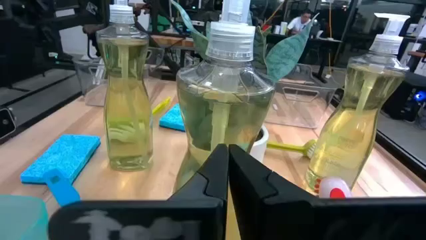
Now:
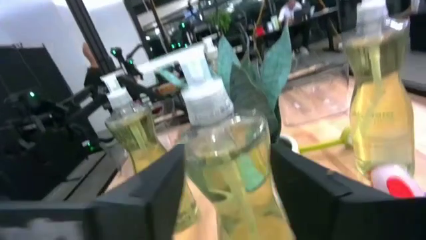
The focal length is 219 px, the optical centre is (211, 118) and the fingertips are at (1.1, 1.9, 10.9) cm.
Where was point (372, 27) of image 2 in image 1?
[379, 59]
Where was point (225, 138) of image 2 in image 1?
[231, 81]
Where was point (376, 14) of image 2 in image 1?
[388, 48]
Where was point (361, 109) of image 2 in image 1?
[333, 128]
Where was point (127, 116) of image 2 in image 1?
[121, 36]
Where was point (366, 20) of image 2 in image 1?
[378, 50]
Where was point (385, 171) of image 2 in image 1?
[333, 182]
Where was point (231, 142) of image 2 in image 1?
[235, 88]
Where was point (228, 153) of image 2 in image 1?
[227, 96]
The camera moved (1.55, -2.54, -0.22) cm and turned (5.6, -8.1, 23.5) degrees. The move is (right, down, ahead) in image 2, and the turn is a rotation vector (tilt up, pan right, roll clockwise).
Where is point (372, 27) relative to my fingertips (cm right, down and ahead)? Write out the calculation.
In image 1: (379, 59)
Lens distortion: small
Corrected for the turn = (379, 59) rotated by (-5.6, 8.1, -23.5) degrees = (387, 3)
Disparity in y = 3 - 27 = -24 px
Pixels from centre = 3 - 118 = -115 px
Depth = (focal length * move down - pixels from centre * move ahead) / disparity = (219 * (-2.54) - (-115) * (-0.22)) / (-24) = (-556.26 - 25.3) / (-24) = -581.56 / (-24) = 24.2 cm
Right of the camera ~ 18.1 cm
Down from the camera ~ -10.3 cm
Offset = (right, down, depth) - fingertips = (18.1, -10.3, 24.2) - (1.1, 1.9, 10.9) = (17.0, -12.2, 13.3) cm
Between the fingers? no
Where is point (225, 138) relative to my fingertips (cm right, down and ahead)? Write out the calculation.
In image 1: (231, 81)
Lens distortion: small
Corrected for the turn = (231, 81) rotated by (-5.6, 8.1, -23.5) degrees = (249, 91)
Disparity in y = 91 - 138 = -47 px
Pixels from centre = 91 - 118 = -27 px
Depth = (focal length * move down - pixels from centre * move ahead) / disparity = (219 * (-2.54) - (-27) * (-0.22)) / (-47) = (-556.26 - 5.94) / (-47) = -562.2 / (-47) = 12.0 cm
Right of the camera = (x - centre x) * depth / focal length = (225 - 211) * 12.0 / 219 = 0.8 cm
Down from the camera = (y - centre y) * depth / focal length = (138 - 118) * 12.0 / 219 = 1.1 cm
Offset = (right, down, depth) - fingertips = (0.8, 1.1, 12.0) - (1.1, 1.9, 10.9) = (-0.3, -0.8, 1.1) cm
Between the fingers? maybe
